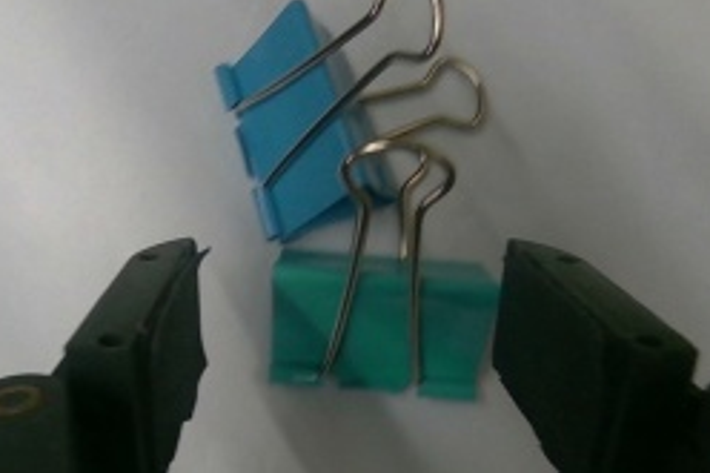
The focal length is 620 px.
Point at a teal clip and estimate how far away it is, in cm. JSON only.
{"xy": [382, 325], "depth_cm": 11.8}
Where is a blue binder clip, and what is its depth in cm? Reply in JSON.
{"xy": [302, 118], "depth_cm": 12.3}
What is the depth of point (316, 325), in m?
0.119
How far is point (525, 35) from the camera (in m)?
0.144
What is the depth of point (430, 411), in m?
0.131
